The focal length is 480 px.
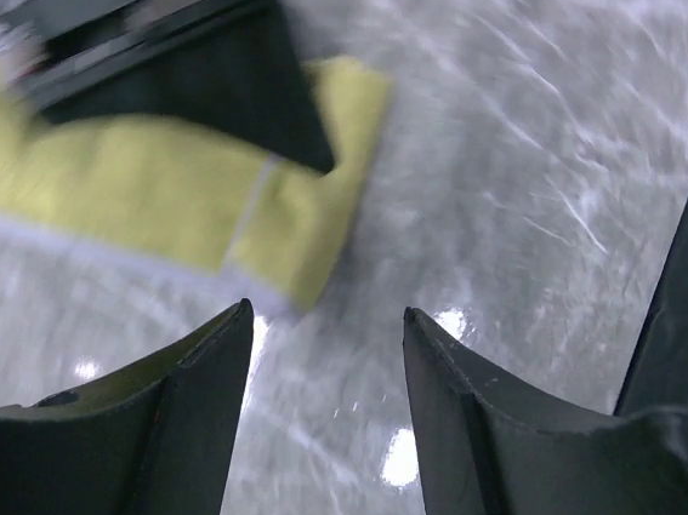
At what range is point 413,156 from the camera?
249 mm

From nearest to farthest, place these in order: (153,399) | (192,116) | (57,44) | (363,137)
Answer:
(153,399)
(57,44)
(192,116)
(363,137)

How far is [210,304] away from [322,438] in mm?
93

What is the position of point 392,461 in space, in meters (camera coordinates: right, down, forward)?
(0.026, 0.108, 0.251)

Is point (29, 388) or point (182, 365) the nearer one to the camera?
point (182, 365)

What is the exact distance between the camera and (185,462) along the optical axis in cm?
9.2

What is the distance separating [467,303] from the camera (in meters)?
0.249

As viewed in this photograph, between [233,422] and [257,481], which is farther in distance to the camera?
[257,481]

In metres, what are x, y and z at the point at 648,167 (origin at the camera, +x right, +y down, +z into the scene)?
(0.159, -0.047, 0.246)

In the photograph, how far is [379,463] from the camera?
251 mm

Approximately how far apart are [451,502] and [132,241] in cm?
22.1

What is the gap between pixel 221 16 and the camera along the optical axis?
0.163 m

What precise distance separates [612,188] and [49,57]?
0.254 metres

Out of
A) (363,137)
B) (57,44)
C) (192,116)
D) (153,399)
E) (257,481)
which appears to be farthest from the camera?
(257,481)

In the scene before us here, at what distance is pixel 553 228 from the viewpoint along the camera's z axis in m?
0.247

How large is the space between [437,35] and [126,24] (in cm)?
15.9

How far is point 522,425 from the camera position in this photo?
0.196ft

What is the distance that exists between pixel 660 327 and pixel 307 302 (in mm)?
186

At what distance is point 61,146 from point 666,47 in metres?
0.322

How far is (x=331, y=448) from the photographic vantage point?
251 millimetres

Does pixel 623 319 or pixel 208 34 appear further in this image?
pixel 623 319

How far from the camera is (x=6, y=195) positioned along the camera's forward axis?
0.835 ft

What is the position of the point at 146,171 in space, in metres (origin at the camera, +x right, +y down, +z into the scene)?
(-0.103, -0.045, 0.248)
